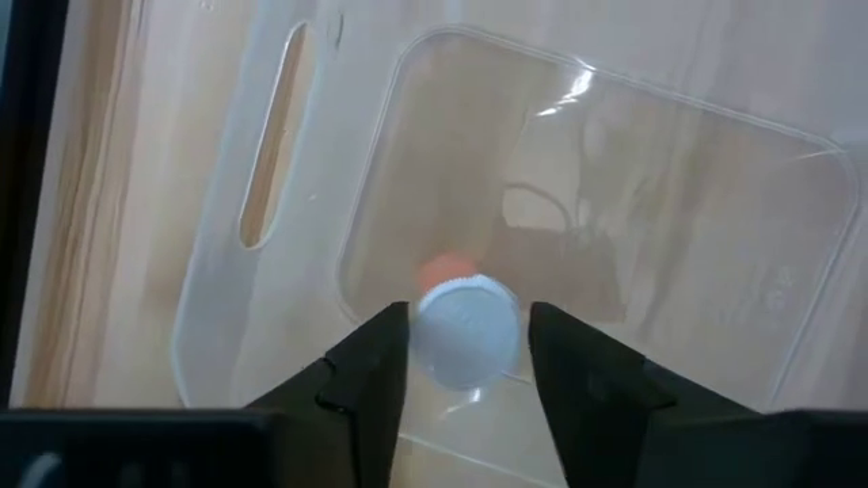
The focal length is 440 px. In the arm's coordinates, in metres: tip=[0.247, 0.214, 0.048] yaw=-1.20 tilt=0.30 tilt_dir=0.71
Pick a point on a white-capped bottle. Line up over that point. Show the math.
White-capped bottle: pixel (464, 323)
Where the gripper would land: (477, 323)
Offset right in the image ≈ -0.003 m
Offset up in the image ≈ 0.001 m
Image right, in the arm's axes = (cos(yaw), sin(yaw)) = (cos(-1.20), sin(-1.20)) = (0.362, -0.932)
Image up, in the arm's axes = (-sin(yaw), cos(yaw)) = (0.932, 0.362)
Move = offset right × image right + offset up × image up = -0.003 × (0.362, -0.932) + 0.001 × (0.932, 0.362) = (0.000, 0.003) m
Target = tip + move = (0.247, 0.214) + (0.000, 0.003) = (0.247, 0.217) m
Length of the move = √(0.000² + 0.003²) = 0.003 m
Lined up before the move (within 0.02 m)? 0.003 < 0.02, so yes
